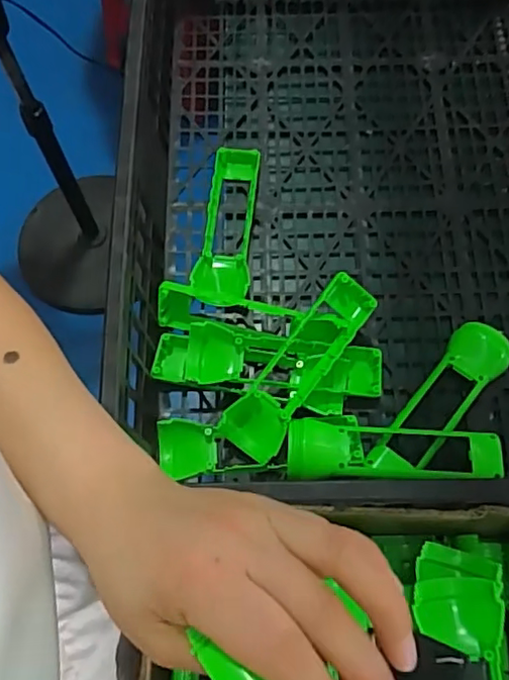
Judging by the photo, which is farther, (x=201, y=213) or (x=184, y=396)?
(x=201, y=213)

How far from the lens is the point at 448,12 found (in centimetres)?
69.4

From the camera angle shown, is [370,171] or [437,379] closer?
[437,379]

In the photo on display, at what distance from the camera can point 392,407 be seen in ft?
1.718

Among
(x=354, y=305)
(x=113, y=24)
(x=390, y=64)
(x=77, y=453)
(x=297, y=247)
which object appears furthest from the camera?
(x=113, y=24)

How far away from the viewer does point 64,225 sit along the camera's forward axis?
4.520 ft

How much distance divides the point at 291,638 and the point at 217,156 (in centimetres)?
49.6

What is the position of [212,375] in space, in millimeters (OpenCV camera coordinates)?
(-35, 29, 499)

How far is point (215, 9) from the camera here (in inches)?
27.26

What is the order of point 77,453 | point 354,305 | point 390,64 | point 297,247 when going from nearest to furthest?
point 77,453
point 354,305
point 297,247
point 390,64

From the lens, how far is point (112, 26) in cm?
178.9

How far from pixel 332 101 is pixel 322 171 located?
8.9cm

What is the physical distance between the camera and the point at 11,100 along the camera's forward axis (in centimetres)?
101.8

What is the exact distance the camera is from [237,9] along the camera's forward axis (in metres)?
0.691

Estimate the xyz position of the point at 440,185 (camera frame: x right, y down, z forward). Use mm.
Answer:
(187, -156, 608)

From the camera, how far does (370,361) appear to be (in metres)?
0.519

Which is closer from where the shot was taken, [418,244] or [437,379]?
[437,379]

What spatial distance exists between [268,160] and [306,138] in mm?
49

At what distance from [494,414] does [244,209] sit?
0.300 m

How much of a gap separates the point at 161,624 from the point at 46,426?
0.105 m

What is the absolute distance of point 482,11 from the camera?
0.689m

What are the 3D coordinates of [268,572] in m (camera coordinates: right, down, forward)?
(0.005, 0.082, 0.212)

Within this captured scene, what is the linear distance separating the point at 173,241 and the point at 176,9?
294mm
